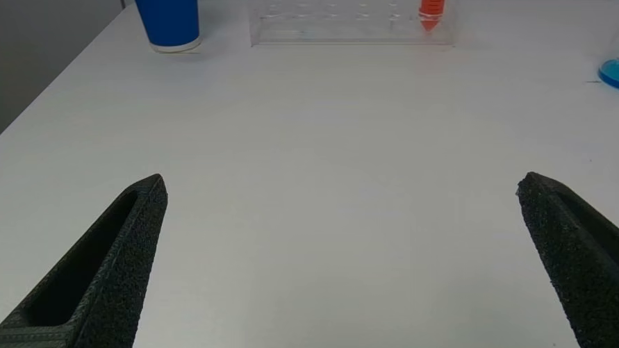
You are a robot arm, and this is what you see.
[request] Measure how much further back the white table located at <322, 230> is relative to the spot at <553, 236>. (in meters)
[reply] About 0.189 metres.
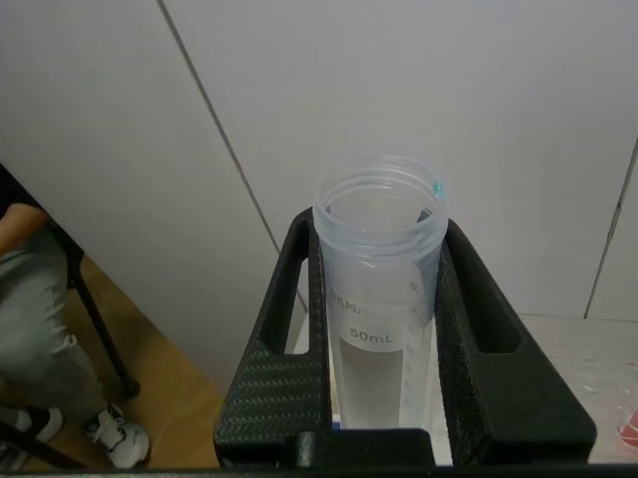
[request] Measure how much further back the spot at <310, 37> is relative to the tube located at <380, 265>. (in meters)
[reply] About 0.261 metres.
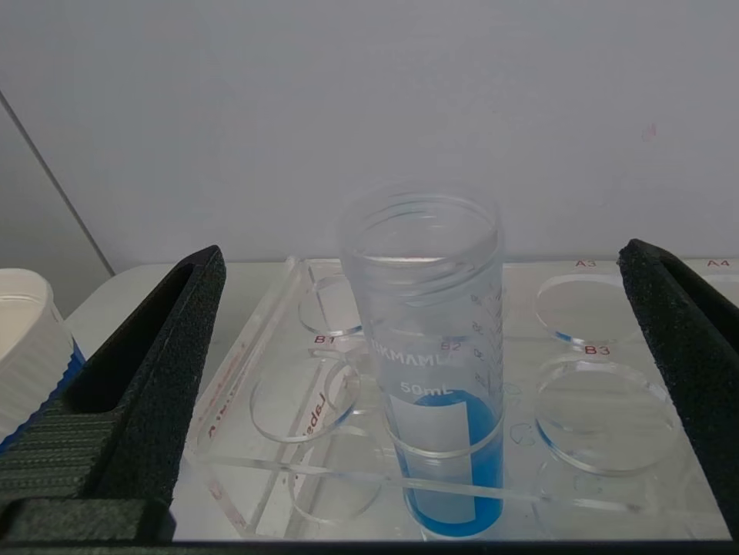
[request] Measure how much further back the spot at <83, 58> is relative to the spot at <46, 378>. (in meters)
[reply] About 0.114 metres.
